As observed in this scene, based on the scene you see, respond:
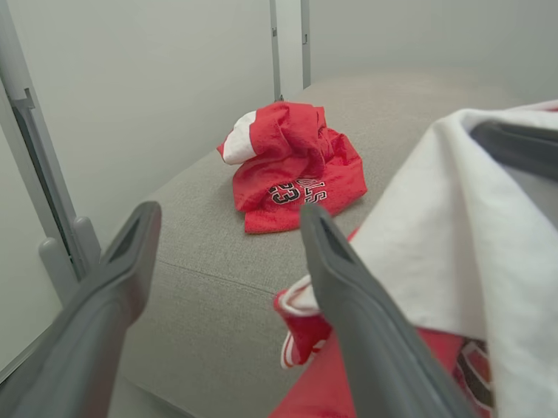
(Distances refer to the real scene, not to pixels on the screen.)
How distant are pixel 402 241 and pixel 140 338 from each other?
1.395 feet

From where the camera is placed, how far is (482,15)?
1046 millimetres

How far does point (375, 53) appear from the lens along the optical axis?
122.4 centimetres

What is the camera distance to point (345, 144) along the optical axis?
460mm

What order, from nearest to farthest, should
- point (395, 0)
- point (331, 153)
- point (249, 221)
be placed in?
point (249, 221) → point (331, 153) → point (395, 0)

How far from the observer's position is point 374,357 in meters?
0.066

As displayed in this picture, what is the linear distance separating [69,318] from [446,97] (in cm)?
87.7

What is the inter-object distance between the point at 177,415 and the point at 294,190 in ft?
1.494

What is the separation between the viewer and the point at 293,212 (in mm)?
408

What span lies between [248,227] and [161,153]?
60.0 cm

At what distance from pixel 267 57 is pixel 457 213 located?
55.18 inches

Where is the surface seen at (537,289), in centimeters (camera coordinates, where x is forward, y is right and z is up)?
(9.1, 6.0, -1.9)

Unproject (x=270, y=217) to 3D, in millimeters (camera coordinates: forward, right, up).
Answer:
(409, -9, -9)

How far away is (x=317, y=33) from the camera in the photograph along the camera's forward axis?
4.178ft

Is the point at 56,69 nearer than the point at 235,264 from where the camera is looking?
No

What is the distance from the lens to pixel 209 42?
1.025 m

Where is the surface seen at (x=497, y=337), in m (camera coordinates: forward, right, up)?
(0.091, 0.051, -0.030)

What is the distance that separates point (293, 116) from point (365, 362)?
1.186 ft

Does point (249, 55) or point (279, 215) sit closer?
point (279, 215)

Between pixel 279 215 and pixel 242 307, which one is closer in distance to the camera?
pixel 242 307

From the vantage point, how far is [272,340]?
1.158ft

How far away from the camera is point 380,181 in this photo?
462mm

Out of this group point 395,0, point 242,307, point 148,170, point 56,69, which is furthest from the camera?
point 395,0
